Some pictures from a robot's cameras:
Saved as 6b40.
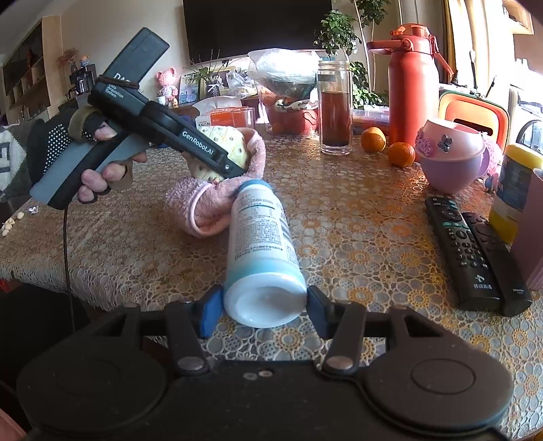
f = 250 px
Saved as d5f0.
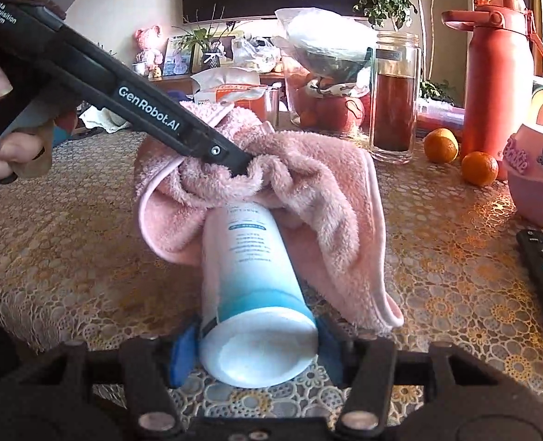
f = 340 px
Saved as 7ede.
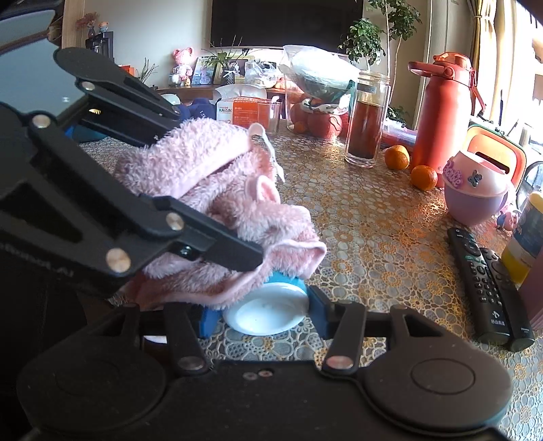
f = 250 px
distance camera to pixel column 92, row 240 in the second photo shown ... 27.8 centimetres
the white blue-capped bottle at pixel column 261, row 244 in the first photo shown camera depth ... 14.8 centimetres
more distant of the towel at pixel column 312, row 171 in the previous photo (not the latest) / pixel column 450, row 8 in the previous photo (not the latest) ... Pixel column 450, row 8 in the previous photo (not the latest)
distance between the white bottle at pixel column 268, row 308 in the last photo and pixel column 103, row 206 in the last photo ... 10.3 centimetres
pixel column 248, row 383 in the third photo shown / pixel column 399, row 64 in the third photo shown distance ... 197.7 centimetres
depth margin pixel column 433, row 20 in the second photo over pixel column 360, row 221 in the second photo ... 126.0 centimetres
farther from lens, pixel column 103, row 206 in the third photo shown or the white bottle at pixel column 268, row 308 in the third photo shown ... The white bottle at pixel column 268, row 308 in the third photo shown
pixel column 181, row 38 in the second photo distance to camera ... 196.0 centimetres
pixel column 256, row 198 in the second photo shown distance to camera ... 21.0 centimetres
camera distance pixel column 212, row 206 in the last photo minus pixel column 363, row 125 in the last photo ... -28.8 centimetres
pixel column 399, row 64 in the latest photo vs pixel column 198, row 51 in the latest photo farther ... Pixel column 198, row 51 in the latest photo
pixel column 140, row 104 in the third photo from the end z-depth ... 16.8 centimetres
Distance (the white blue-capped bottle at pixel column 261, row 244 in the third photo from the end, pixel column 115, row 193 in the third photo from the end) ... 39.2 centimetres
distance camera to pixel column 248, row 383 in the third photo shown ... 5.0 centimetres
